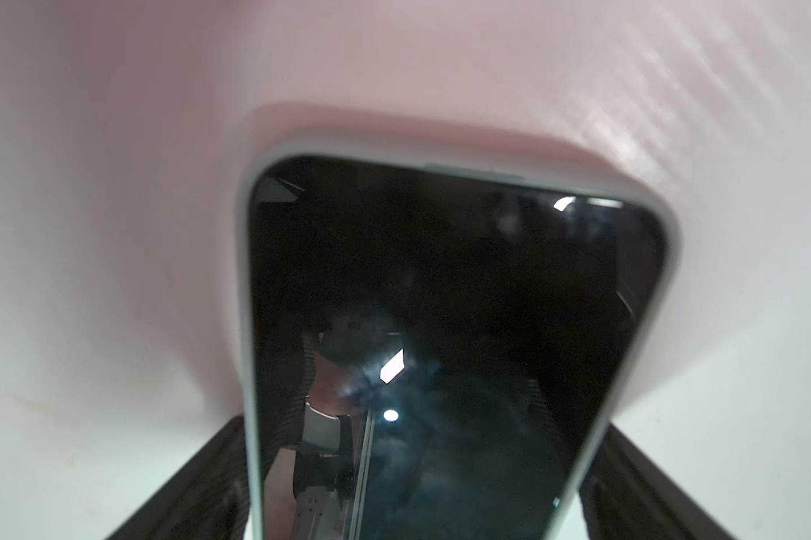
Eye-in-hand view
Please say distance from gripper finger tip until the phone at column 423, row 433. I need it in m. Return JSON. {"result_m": 0.017}
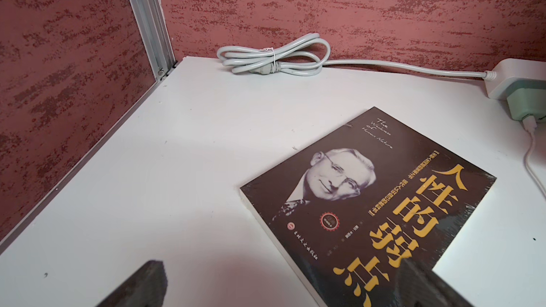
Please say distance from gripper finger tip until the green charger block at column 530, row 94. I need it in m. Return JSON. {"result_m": 0.403}
